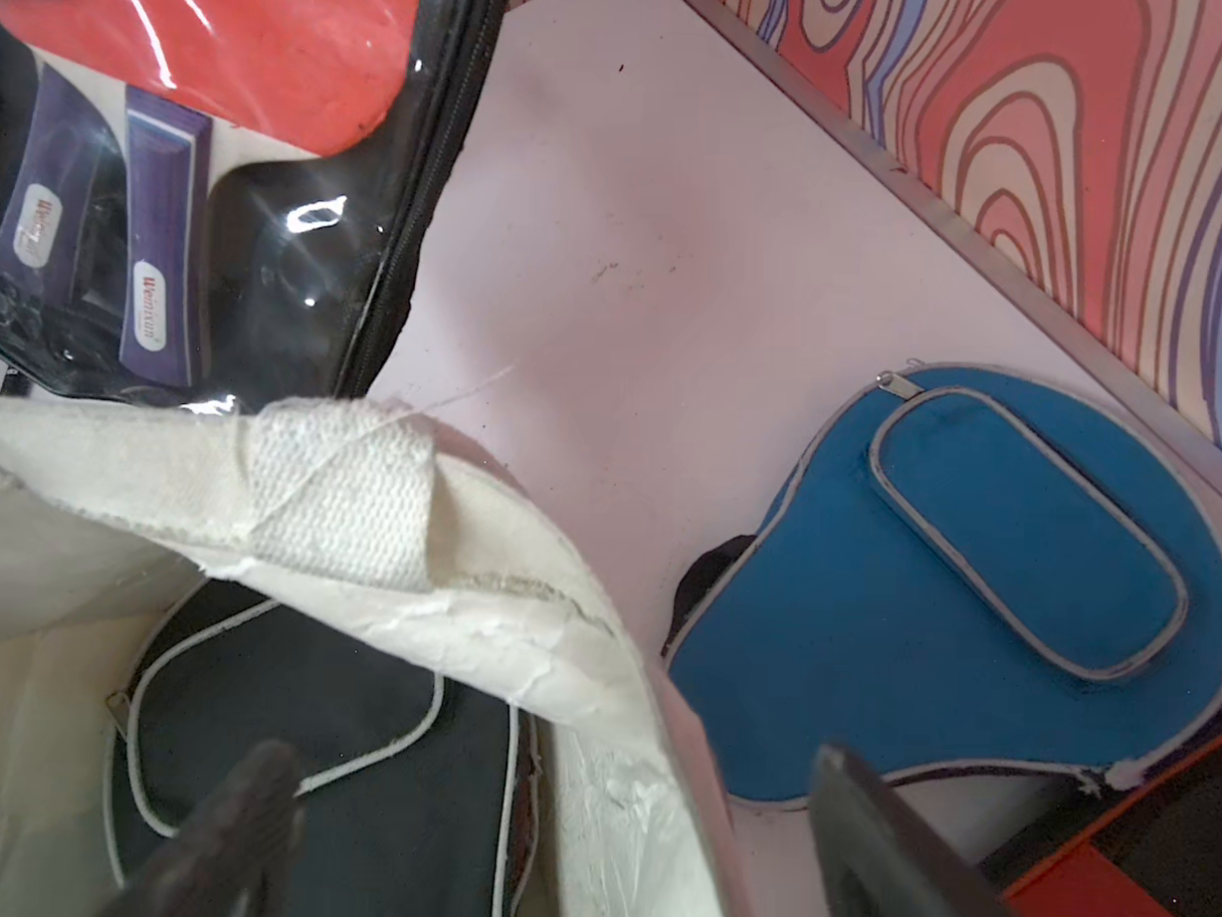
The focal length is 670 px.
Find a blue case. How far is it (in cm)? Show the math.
Pixel: (972, 607)
Opposite edges: (936, 367), (958, 770)
Span in the image = √((958 - 936)² + (770 - 367)²) = 404 px
Real span ≈ 19.9 cm
Distance from the camera = focal length · real span / span in the image = 670 · 19.9 / 404 = 33.0 cm
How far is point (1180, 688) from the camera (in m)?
0.30
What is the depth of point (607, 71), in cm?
59.3
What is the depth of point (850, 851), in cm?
8.7
